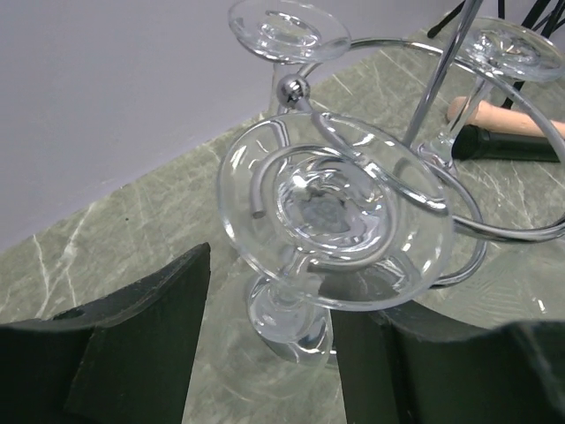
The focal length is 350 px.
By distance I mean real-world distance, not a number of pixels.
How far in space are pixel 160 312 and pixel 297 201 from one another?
1.92 inches

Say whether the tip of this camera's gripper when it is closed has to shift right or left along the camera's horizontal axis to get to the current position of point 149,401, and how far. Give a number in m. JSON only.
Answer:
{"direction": "left", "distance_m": 0.027}

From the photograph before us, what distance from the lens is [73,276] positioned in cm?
34.4

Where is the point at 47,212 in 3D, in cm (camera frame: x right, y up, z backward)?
(-25.5, 0.2, -37.2)

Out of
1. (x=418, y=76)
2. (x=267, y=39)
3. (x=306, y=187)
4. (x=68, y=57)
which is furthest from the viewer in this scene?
(x=418, y=76)

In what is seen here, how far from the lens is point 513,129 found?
53.9 cm

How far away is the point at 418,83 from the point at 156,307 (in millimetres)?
663

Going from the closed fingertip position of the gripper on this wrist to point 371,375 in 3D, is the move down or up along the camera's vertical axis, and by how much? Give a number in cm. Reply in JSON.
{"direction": "down", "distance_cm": 1.8}

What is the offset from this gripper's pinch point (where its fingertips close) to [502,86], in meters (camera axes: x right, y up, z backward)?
(0.136, 0.093, -0.052)

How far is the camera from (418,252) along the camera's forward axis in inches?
3.90

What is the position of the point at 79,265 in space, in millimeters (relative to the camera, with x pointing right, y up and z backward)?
(-208, -53, -352)

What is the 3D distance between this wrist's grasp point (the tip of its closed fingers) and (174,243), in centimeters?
25.5

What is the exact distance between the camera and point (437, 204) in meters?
0.11

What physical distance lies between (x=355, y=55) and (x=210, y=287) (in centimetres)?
51.6

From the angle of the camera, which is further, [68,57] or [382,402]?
[68,57]

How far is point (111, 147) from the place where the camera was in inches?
15.23

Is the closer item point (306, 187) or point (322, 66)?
point (306, 187)

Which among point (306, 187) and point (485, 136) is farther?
point (485, 136)

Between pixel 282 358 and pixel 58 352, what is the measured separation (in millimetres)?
291

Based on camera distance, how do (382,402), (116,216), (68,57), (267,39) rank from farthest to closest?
(116,216) → (68,57) → (267,39) → (382,402)

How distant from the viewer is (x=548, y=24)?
0.51m

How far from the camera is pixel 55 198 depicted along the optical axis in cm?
37.1

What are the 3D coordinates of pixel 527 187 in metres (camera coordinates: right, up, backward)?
(0.354, 0.038, -0.492)

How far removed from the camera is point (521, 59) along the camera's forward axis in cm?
20.7

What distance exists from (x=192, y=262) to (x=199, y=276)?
0.48 inches

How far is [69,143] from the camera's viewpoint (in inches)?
13.74

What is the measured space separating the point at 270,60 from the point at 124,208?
0.29 m
